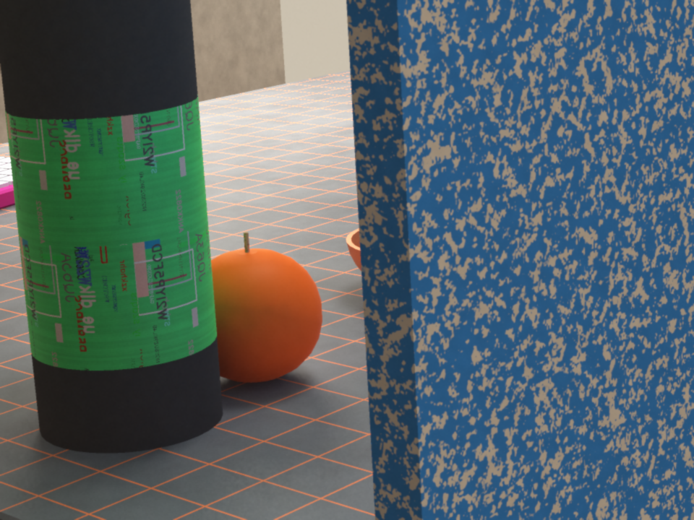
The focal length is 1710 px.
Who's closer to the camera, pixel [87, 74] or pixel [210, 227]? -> Pixel [87, 74].
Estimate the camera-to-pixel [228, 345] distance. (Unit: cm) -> ~83.7 cm.
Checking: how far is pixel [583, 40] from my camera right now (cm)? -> ~56.2 cm.
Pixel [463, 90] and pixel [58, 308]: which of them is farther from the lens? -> Pixel [58, 308].
